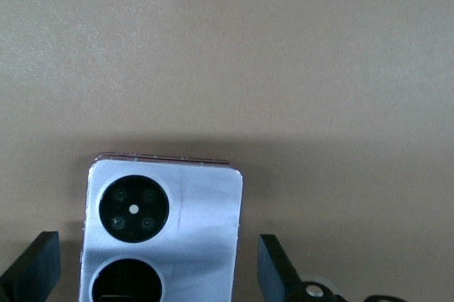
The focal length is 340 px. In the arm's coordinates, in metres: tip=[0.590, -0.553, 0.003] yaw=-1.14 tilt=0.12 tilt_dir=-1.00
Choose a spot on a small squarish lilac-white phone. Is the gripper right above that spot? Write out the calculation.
Small squarish lilac-white phone: pixel (163, 214)
Where the gripper would land: (159, 241)
Error right in the image ~ 0.002 m
Error up in the image ~ 0.020 m
Image right, in the arm's axes = (cos(yaw), sin(yaw)) = (cos(-1.14), sin(-1.14)) = (0.418, -0.909)
Image up, in the arm's axes = (-sin(yaw), cos(yaw)) = (0.909, 0.418)
Move = error right * image right + error up * image up = 0.002 * (0.418, -0.909) + 0.020 * (0.909, 0.418) = (0.019, 0.007) m
Target = tip + move = (0.590, -0.553) + (0.019, 0.007) = (0.609, -0.546) m
Distance to move = sqrt(0.019**2 + 0.007**2) = 0.02025 m
Lined up (within 0.02 m)? 0.02025 >= 0.02, so no
